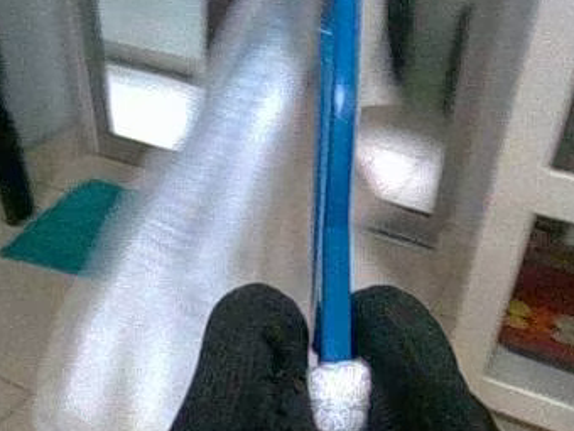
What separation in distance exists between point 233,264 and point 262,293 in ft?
0.203

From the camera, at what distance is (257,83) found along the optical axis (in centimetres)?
14.4

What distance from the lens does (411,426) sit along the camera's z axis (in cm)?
6.9

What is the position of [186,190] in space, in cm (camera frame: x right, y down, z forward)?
(-2.2, -0.5, 14.6)

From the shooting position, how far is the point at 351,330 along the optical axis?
0.089 m

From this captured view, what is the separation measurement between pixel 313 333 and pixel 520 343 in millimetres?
1032

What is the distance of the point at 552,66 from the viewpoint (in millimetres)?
797

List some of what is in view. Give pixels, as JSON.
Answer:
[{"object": "blue hanger", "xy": [335, 124]}]

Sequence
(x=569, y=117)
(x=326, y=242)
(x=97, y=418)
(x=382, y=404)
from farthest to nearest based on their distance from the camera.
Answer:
(x=569, y=117) → (x=97, y=418) → (x=326, y=242) → (x=382, y=404)

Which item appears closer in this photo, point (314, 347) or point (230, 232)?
point (314, 347)

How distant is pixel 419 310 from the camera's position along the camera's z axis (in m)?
0.089

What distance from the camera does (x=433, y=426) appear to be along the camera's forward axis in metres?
0.068

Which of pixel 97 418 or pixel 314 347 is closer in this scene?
pixel 314 347

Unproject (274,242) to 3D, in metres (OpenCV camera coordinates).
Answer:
(-0.003, 0.006, 0.152)

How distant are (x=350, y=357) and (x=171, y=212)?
7.2cm

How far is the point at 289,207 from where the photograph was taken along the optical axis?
5.98 inches

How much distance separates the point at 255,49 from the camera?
5.64 inches

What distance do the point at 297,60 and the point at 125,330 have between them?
6.8 centimetres
